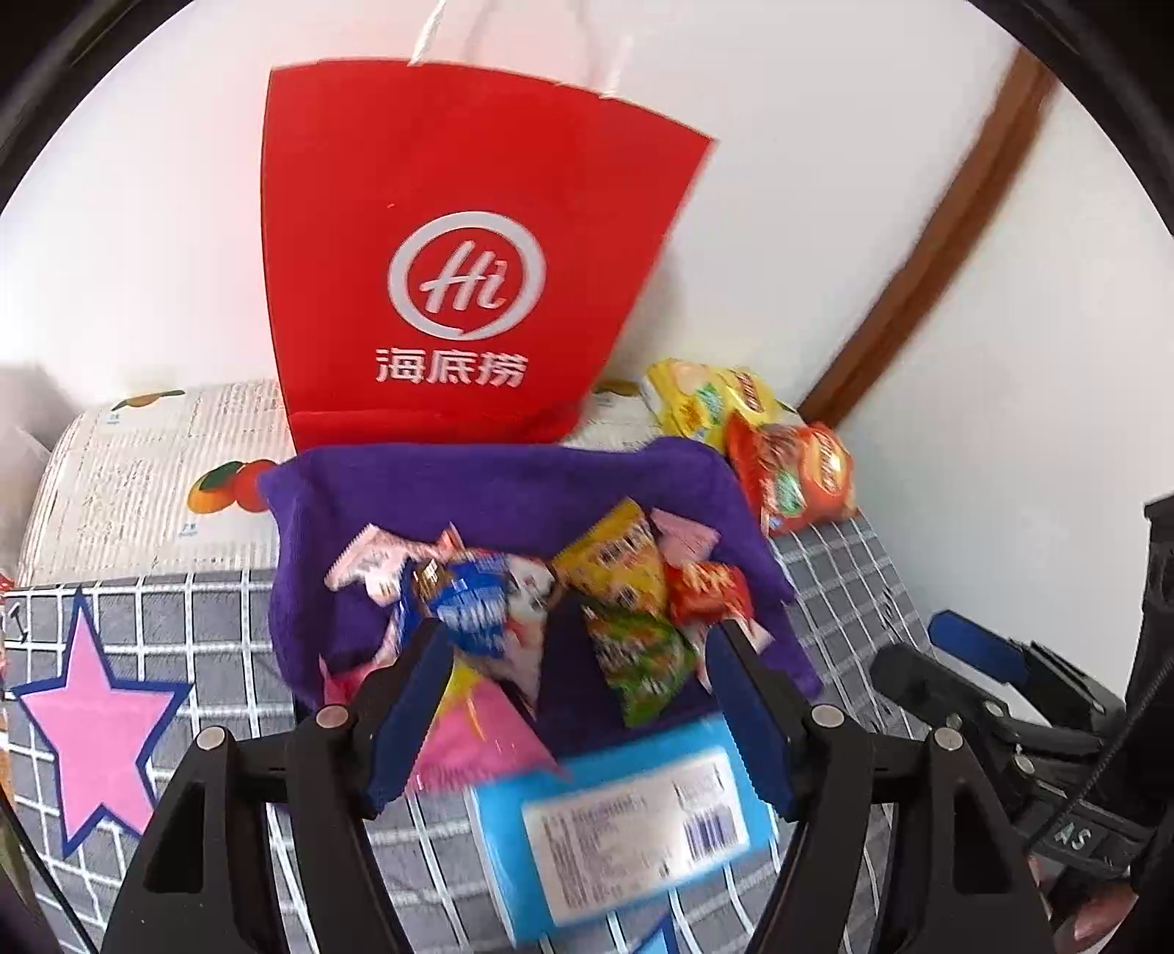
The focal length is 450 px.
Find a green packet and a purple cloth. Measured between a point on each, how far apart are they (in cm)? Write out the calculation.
Green packet: at (643, 661), depth ≈ 24.7 cm
Purple cloth: at (478, 492), depth ≈ 30.8 cm
Offset across the image ≈ 14.6 cm
Depth offset = 30.8 − 24.7 = 6.1 cm
Distance = √(offset across the image² + depth offset²) = √(14.6² + 6.1²) = 15.8 cm
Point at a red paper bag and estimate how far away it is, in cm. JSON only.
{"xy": [456, 257], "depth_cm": 20.0}
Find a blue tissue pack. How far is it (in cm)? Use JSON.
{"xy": [617, 815], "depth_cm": 17.5}
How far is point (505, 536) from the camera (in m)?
0.308
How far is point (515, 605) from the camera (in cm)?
22.1
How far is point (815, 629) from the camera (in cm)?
35.5
